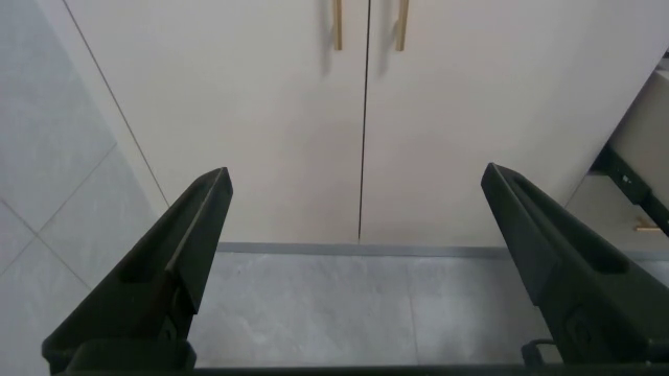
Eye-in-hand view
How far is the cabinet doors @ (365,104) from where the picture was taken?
50.2 centimetres
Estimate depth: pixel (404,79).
46.8 centimetres
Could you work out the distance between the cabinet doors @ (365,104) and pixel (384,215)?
24.5 centimetres
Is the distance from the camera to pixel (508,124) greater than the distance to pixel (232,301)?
no
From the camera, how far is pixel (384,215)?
66.8 centimetres
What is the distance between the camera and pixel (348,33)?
42.8 centimetres
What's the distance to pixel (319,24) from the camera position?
42.1 centimetres
